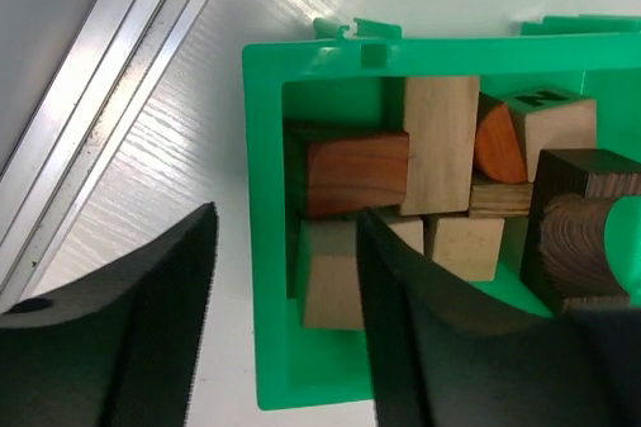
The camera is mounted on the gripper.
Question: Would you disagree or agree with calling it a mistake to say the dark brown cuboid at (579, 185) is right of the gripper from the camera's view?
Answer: disagree

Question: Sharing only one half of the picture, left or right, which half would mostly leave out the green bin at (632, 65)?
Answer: left

